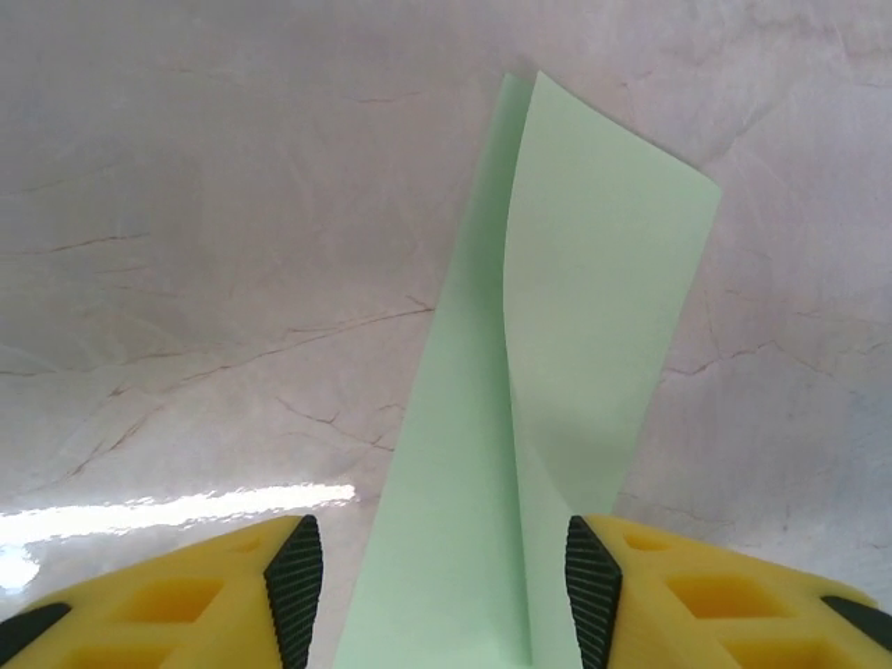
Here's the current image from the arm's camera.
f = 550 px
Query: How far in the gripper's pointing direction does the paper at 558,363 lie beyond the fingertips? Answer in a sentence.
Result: In the pointing direction, the distance still to close between the jaws and the paper at 558,363 is 87 mm.
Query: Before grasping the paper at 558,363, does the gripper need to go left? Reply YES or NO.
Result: NO
